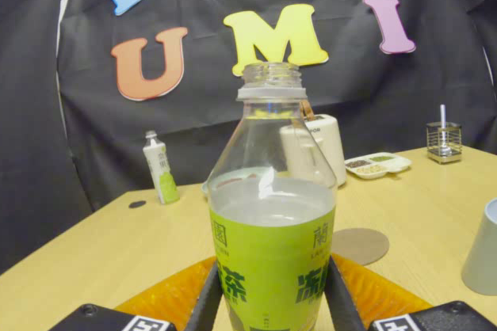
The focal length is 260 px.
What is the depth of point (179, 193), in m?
0.690
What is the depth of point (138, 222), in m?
0.481
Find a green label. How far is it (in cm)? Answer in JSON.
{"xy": [270, 256], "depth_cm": 10.1}
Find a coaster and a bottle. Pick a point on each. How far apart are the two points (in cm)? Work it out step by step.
Coaster: at (358, 245), depth ≈ 30.4 cm
Bottle: at (270, 183), depth ≈ 10.4 cm
Offset in the image plane ≈ 16.2 cm
Depth offset = 30.4 − 10.4 = 20.0 cm
Straight-line distance = √(offset in the image plane² + depth offset²) = √(16.2² + 20.0²) = 25.7 cm
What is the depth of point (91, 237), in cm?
40.7
